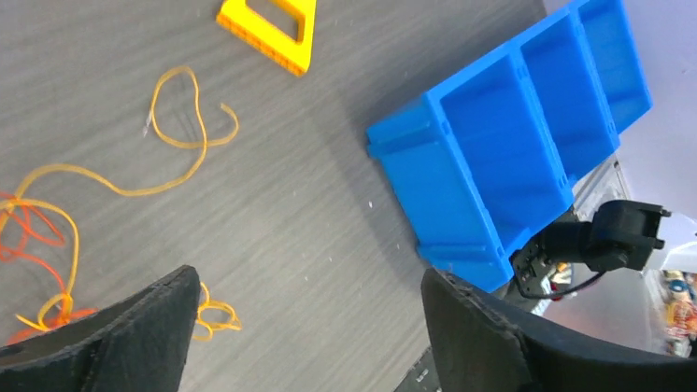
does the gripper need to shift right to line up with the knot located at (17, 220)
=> No.
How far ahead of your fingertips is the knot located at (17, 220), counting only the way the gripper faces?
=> About 10 centimetres.
